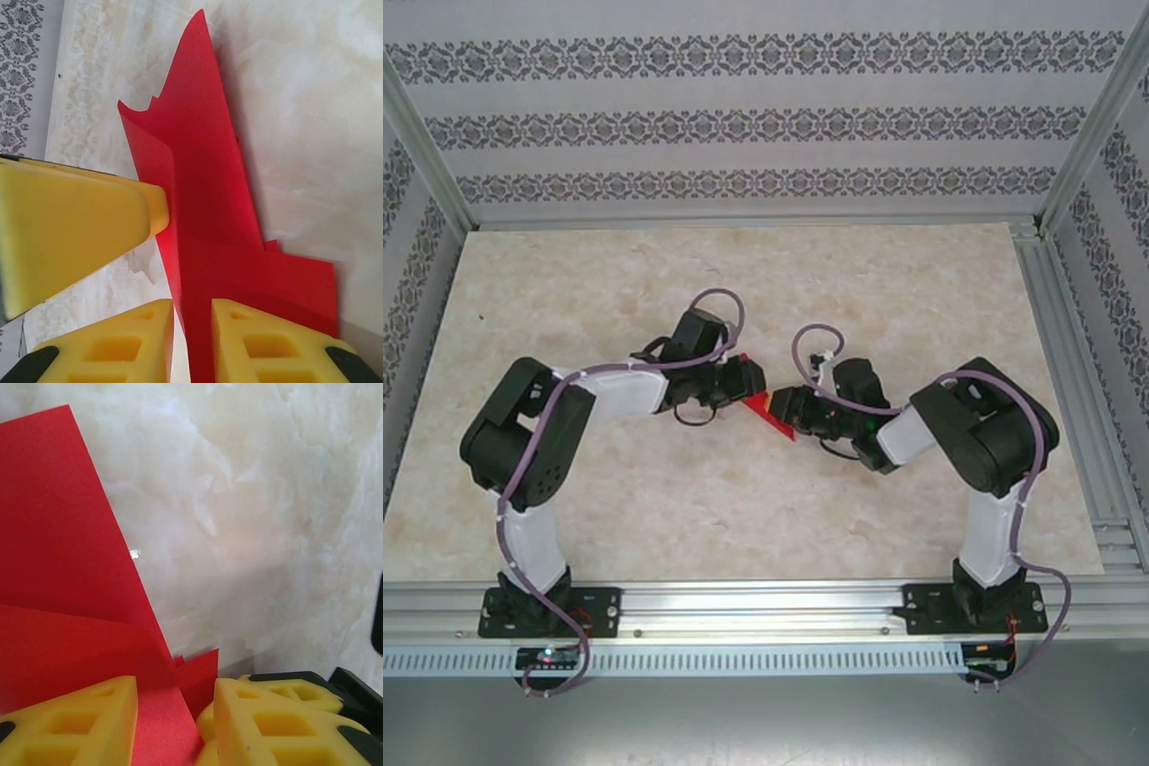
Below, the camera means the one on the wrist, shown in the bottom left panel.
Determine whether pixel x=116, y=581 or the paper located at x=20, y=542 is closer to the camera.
paper located at x=20, y=542
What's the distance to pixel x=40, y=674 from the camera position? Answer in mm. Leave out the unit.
84
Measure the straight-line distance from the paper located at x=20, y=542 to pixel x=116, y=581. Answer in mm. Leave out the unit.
32
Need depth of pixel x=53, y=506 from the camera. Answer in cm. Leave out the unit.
8.7
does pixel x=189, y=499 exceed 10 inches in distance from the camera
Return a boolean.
False
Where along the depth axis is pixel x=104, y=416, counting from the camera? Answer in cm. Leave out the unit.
9.9
